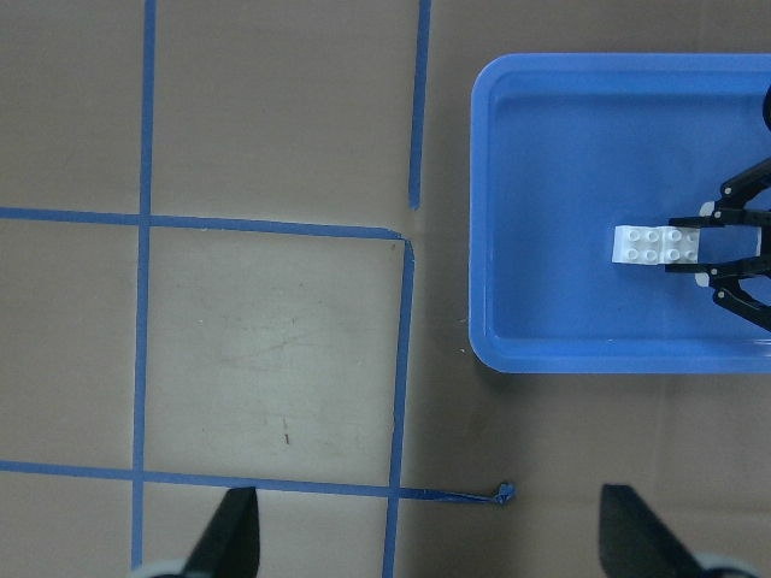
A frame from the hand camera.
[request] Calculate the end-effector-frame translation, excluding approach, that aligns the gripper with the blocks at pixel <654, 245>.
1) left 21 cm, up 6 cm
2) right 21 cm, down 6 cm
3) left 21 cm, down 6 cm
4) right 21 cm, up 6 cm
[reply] 4)
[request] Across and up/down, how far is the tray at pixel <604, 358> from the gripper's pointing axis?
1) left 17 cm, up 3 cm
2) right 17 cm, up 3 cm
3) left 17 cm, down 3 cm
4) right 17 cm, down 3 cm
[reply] 4)
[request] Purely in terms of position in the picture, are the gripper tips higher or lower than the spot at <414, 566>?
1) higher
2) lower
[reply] 1)
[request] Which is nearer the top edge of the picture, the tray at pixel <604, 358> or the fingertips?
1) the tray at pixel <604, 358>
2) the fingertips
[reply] 1)
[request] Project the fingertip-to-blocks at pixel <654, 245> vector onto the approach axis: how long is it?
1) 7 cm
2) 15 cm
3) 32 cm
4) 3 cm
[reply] 3)
